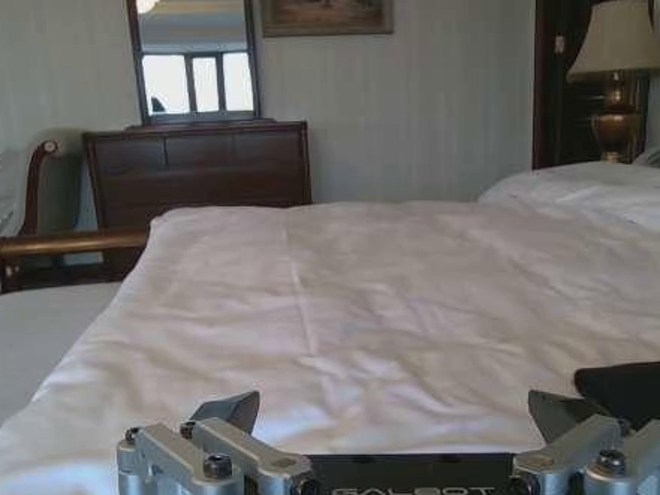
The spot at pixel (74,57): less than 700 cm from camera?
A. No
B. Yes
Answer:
B
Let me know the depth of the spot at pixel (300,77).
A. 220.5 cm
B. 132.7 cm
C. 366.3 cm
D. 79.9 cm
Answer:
C
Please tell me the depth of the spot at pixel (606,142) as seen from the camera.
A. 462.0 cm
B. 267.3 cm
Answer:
B
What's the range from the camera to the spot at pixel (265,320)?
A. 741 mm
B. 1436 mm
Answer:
A
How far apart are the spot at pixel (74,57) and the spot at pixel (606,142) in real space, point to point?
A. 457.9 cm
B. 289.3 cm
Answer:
B
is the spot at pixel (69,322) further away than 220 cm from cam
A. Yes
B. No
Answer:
B
